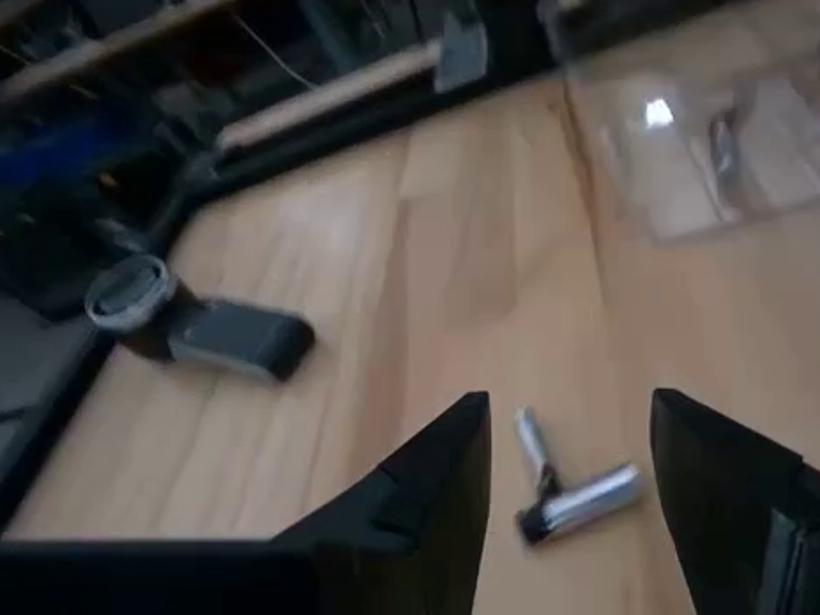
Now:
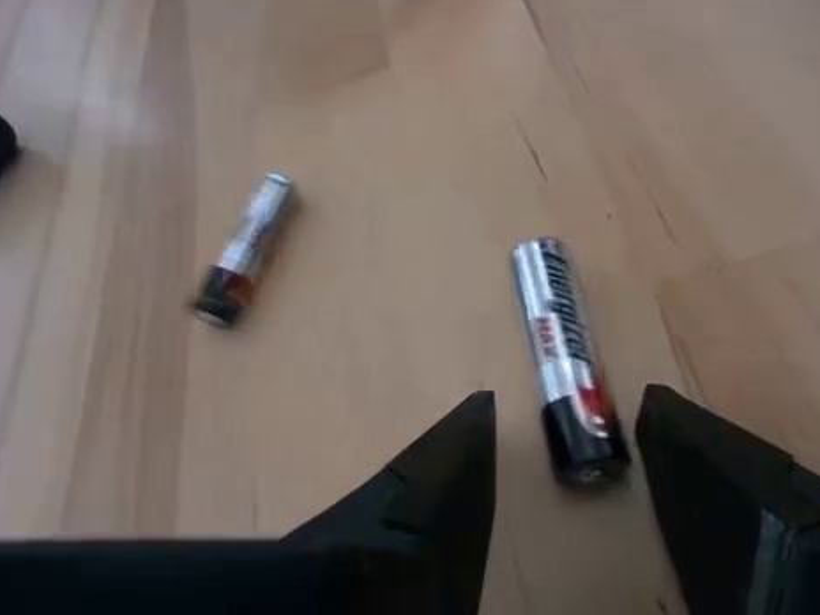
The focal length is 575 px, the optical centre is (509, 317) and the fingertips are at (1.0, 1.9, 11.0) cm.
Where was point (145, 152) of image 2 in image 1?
[379, 349]
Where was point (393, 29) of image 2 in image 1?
[521, 282]
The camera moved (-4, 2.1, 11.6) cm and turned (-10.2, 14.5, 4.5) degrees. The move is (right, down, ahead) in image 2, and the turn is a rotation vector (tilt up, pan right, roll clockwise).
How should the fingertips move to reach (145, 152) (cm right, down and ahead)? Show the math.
Match in image 1: (379, 349)
Lens distortion: small
Corrected for the turn = (379, 349) rotated by (10.2, -14.5, -4.5) degrees = (211, 261)
Disparity in y = 261 - 152 = 109 px
Pixels from centre = 261 - 317 = -56 px
Depth = (focal length * move down - pixels from centre * move ahead) / disparity = (575 * 2.1 - (-56) * 11.6) / 109 = (1207.5 - (-649.6)) / 109 = 1857.1 / 109 = 17.0 cm
Right of the camera ~ -10.9 cm
Down from the camera ~ -5.0 cm
From the fingertips = (right, down, depth) - fingertips = (-10.9, -5.0, 17.0) - (1.0, 1.9, 11.0) = (-11.9, -6.9, 6.0) cm
Is that point where the fingertips would close? no
